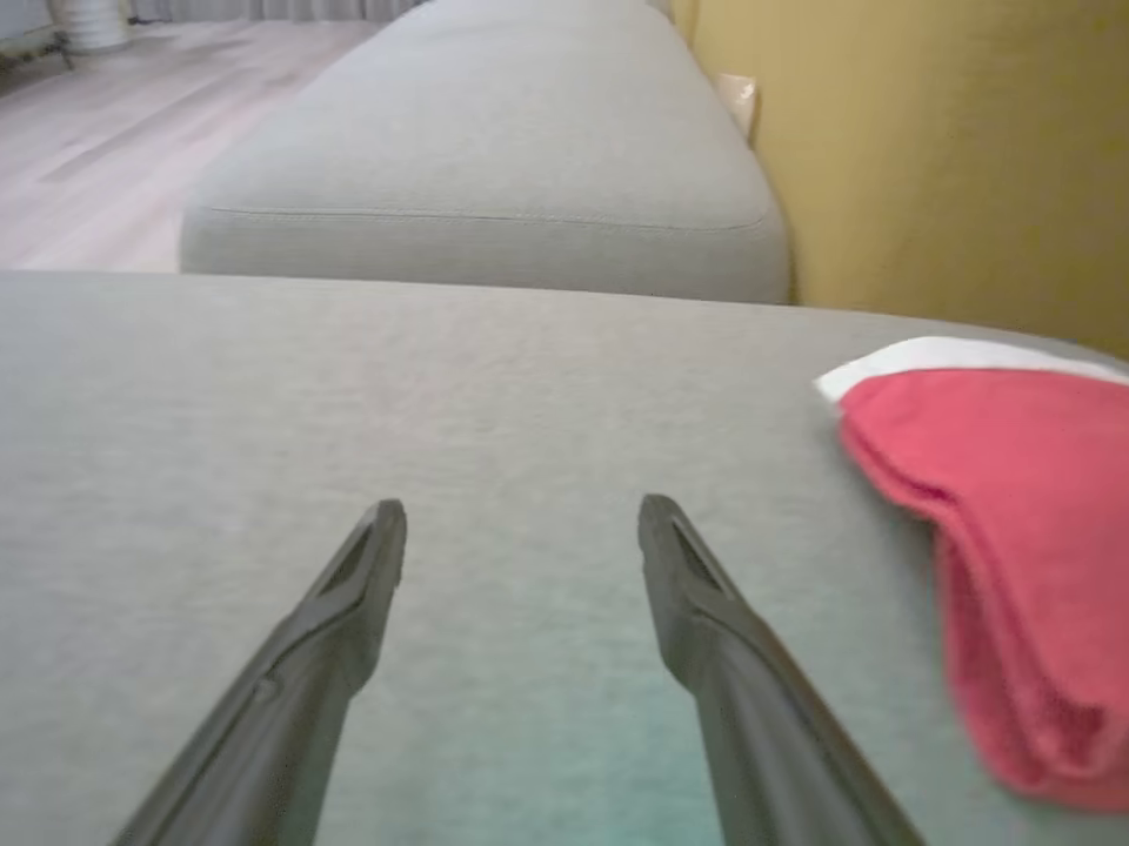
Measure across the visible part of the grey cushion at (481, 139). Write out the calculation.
Physical size: about 49.0 cm
Edge pixels: (258, 127), (750, 154)
Size in pixels = sqrt((750 - 258)^2 + (154 - 127)^2) = 493 px
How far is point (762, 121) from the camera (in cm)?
66.5
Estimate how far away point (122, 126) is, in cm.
177.2
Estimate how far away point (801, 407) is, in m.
0.237
